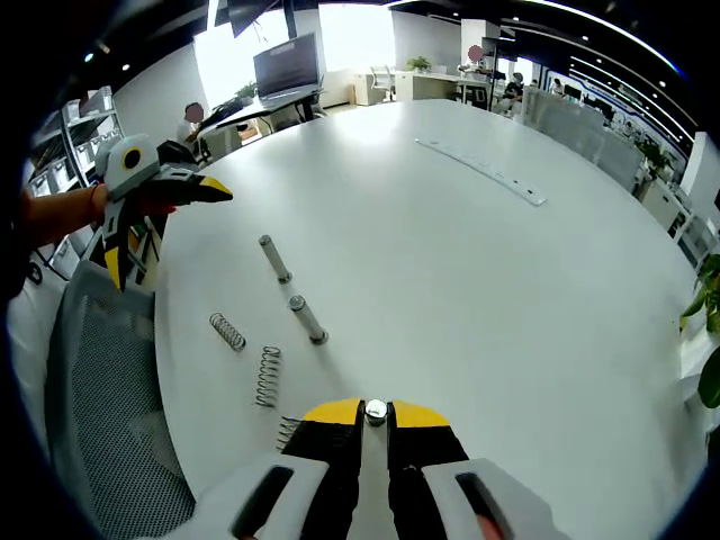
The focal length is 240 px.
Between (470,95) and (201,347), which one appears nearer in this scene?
(201,347)

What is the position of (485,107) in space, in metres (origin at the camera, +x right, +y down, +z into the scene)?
(1.870, -2.938, 2.723)

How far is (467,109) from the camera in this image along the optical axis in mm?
696

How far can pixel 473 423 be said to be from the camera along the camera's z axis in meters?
0.15

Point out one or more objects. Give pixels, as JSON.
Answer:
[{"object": "mesh chair", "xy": [96, 428]}]

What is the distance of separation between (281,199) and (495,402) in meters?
0.38

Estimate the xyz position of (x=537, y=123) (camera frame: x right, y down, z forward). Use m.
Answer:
(0.670, -0.662, 0.608)

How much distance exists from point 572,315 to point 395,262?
208 millimetres

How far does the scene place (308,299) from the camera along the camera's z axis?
8.94 inches

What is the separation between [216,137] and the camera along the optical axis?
138.1 centimetres

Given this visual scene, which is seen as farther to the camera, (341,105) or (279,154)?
(341,105)

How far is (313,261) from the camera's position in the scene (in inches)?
10.06

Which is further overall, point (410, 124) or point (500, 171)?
point (410, 124)

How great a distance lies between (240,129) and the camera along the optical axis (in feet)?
7.04

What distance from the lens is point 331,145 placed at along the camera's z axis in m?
0.46

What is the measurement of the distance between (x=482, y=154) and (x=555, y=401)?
0.47 meters

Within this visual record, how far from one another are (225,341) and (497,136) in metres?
0.74

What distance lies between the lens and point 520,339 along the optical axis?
185 millimetres
